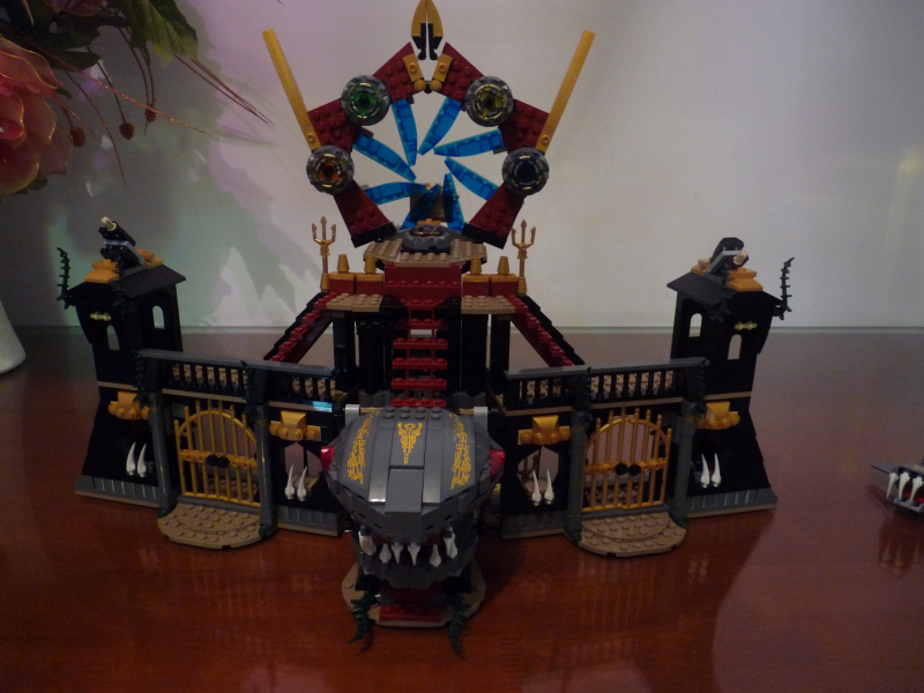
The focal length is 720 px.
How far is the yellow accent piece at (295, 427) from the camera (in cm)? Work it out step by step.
Endpoints: (270, 423), (320, 430)
Actual size ≈ 3.1 cm
Size in pixels = √((320 - 270)² + (430 - 423)²) = 50 px
Distance = focal length · actual size / size in pixels = 720 · 3.1 / 50 = 44.6 cm
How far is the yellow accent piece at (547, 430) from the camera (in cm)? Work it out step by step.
Endpoints: (518, 433), (569, 428)
Actual size ≈ 3.0 cm
Size in pixels = √((569 - 518)² + (433 - 428)²) = 51 px
Distance = focal length · actual size / size in pixels = 720 · 3.0 / 51 = 42.4 cm
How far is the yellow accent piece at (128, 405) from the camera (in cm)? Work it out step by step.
Endpoints: (107, 408), (148, 408)
Actual size ≈ 2.6 cm
Size in pixels = 148 - 107 = 41 px
Distance = focal length · actual size / size in pixels = 720 · 2.6 / 41 = 45.7 cm
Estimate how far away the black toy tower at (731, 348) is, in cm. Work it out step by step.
Endpoints: (731, 237), (720, 514)
Actual size ≈ 17.7 cm
Size in pixels = √((731 - 720)² + (514 - 237)²) = 277 px
Distance = focal length · actual size / size in pixels = 720 · 17.7 / 277 = 46.0 cm
